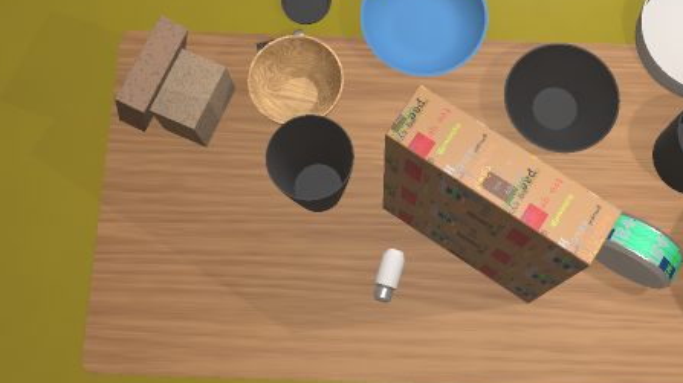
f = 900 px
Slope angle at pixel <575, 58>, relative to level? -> 52°.
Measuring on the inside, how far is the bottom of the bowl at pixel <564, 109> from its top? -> 3.5 centimetres.
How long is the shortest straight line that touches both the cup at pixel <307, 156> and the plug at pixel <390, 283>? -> 6.5 centimetres.
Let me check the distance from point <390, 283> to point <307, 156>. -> 14.3 centimetres.
